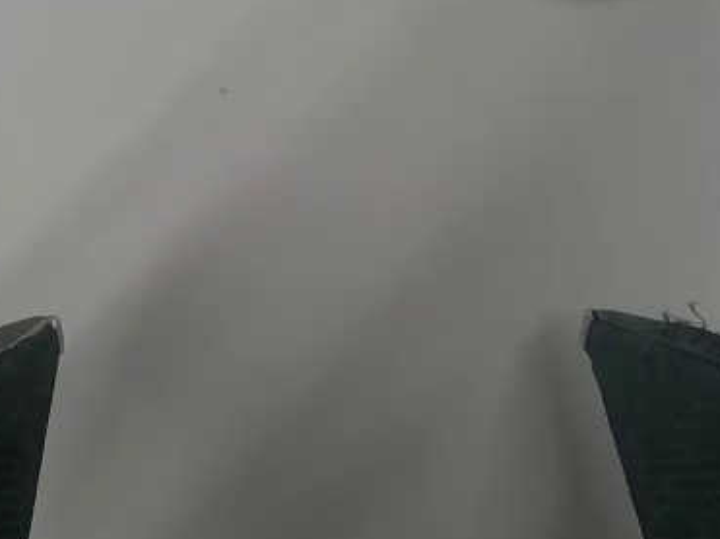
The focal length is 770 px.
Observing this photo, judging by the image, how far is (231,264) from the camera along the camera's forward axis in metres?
0.118

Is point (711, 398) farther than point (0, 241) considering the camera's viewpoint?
No

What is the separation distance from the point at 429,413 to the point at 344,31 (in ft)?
0.205

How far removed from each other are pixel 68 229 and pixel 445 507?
72 mm

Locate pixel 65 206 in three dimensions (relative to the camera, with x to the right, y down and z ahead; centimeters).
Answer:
(-4.9, -1.0, 12.1)

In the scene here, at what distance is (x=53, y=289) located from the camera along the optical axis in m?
0.117

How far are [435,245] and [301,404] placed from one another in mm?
31

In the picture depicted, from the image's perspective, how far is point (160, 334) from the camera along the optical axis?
4.54 inches

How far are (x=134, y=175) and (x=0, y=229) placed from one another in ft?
0.079

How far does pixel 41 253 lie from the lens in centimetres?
11.9

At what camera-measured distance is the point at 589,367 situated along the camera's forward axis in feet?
0.368

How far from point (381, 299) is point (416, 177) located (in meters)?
0.020

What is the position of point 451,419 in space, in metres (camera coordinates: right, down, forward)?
(0.013, 0.022, 0.111)

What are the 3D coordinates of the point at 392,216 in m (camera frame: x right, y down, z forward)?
(0.005, -0.008, 0.119)

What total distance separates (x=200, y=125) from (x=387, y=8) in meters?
0.036

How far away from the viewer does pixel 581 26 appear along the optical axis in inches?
4.88

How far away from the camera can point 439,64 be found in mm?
123

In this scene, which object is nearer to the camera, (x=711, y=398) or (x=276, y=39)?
(x=711, y=398)

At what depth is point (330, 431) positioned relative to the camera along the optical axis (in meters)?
0.111

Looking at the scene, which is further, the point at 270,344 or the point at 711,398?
the point at 270,344

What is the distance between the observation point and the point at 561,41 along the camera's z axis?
12.3cm
